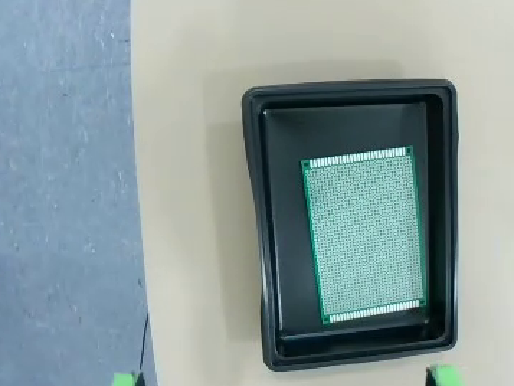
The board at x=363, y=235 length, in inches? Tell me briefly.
The estimated length of the board at x=363, y=235 is 4.6 inches.
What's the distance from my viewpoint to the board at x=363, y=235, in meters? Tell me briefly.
Along the camera's viewing axis, the board at x=363, y=235 is 0.361 meters out.
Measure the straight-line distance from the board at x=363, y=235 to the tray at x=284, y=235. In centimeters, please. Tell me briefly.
The straight-line distance between the board at x=363, y=235 and the tray at x=284, y=235 is 5.6 centimeters.
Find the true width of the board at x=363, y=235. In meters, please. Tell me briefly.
The breadth of the board at x=363, y=235 is about 0.078 meters.
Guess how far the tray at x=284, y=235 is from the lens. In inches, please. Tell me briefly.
The depth of the tray at x=284, y=235 is 14.0 inches.
